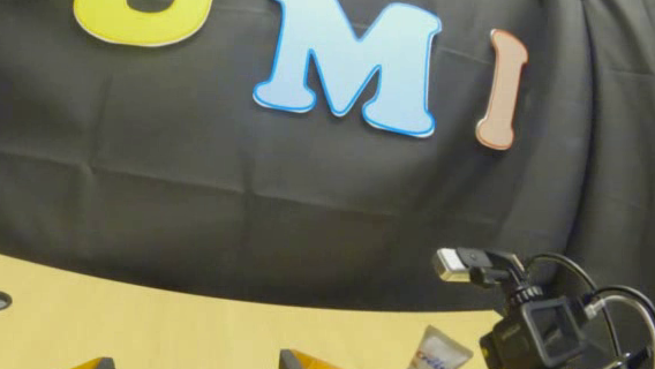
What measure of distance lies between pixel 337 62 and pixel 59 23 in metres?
0.647

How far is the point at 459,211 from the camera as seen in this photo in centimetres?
94.2

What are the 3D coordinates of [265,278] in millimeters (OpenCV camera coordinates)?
(-134, 246, 812)

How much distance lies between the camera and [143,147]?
0.691 m

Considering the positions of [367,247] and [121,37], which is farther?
[367,247]

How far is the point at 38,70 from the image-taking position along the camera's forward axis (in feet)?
1.872

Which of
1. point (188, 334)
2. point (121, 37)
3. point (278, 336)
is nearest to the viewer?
point (188, 334)

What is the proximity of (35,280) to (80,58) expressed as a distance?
0.544 m

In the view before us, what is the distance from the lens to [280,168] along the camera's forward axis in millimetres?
795

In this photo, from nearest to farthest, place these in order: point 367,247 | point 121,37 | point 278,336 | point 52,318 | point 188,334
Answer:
point 52,318
point 188,334
point 278,336
point 121,37
point 367,247

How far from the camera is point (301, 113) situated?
0.797m

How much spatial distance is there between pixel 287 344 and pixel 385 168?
50.6 centimetres

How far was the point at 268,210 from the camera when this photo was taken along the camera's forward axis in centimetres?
79.5

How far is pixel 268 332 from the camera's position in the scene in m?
0.543

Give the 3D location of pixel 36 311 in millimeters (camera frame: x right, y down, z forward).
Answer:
(-396, 217, 367)

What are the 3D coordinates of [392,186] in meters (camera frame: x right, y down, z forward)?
(0.160, 0.004, 0.876)

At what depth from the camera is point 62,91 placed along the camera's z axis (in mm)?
603

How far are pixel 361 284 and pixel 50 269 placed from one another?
70.8cm

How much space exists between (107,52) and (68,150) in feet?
0.869

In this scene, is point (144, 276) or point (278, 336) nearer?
point (278, 336)

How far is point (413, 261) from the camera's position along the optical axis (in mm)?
927

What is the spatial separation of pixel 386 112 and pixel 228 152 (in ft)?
1.260

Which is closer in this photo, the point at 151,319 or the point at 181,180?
the point at 151,319
